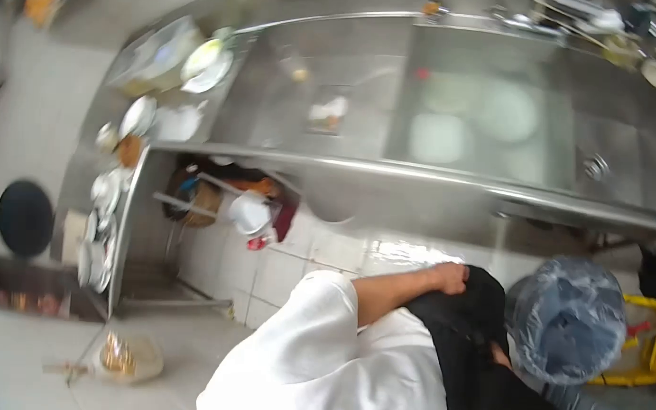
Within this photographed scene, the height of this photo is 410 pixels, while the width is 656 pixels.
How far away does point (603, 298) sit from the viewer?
0.524m

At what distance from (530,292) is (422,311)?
18.56 inches

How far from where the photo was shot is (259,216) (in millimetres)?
1642

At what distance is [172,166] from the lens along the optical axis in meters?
1.703

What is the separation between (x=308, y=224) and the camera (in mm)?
1566

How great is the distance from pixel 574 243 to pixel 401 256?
2.820ft

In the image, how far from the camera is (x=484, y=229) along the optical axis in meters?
1.167

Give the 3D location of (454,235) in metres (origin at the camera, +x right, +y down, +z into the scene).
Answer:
(0.581, 0.146, 1.261)

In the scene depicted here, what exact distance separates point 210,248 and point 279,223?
22.97 inches

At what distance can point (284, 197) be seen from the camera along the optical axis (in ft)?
5.227

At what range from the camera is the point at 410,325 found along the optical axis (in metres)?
0.399

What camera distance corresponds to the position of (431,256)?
131.4cm

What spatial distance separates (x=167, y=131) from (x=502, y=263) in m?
1.586

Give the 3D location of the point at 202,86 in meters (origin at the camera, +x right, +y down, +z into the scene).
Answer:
(-0.487, -0.434, 0.964)

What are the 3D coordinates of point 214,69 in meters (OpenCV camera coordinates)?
(-0.432, -0.483, 0.936)

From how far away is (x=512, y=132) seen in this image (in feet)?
2.285

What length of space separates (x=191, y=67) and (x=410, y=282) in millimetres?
1057
